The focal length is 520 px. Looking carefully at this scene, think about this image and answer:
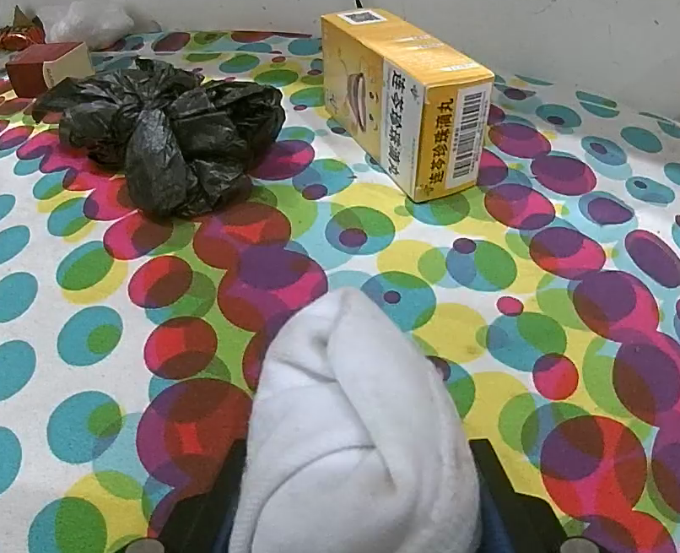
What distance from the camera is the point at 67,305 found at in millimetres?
166

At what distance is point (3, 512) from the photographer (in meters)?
0.113

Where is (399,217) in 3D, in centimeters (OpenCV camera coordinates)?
(2.2, -2.2, 19.0)

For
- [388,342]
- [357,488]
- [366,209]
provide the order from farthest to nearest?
[366,209] → [388,342] → [357,488]

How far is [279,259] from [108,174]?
10.4 cm

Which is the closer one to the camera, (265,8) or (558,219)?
(558,219)

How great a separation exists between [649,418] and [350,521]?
107mm

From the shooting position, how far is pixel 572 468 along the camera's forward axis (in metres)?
0.120

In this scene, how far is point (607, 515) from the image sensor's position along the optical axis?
0.362 feet

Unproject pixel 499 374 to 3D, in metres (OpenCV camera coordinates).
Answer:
(0.046, 0.028, 0.142)

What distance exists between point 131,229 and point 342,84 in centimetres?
10.9

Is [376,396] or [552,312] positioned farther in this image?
[552,312]

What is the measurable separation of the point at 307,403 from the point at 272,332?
0.245ft

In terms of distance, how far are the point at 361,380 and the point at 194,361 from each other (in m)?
0.081

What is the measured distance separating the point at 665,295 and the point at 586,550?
5.06 inches

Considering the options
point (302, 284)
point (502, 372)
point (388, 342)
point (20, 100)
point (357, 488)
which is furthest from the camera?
point (20, 100)

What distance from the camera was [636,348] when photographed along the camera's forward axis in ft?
0.478

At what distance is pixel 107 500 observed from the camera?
118mm

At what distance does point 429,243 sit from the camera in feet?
0.591

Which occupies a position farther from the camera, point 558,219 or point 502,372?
point 558,219

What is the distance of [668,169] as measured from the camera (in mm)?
216

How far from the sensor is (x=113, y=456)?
0.417 feet

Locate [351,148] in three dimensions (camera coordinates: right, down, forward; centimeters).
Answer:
(0.5, -5.6, 22.3)
